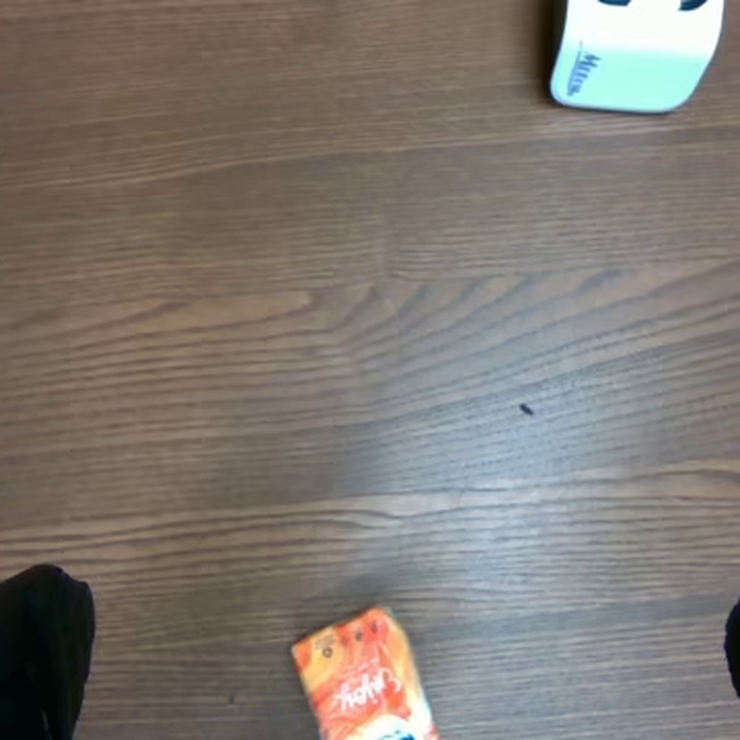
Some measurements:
On the wrist cam picture, the orange packet is away from where the fingers aim, vertically, by 195 mm down.
Looking down the gripper's axis, the fingertips are behind the white scanner by 355 mm.
The arm's lateral step to align the jaws with the orange packet is 23 mm to the left.
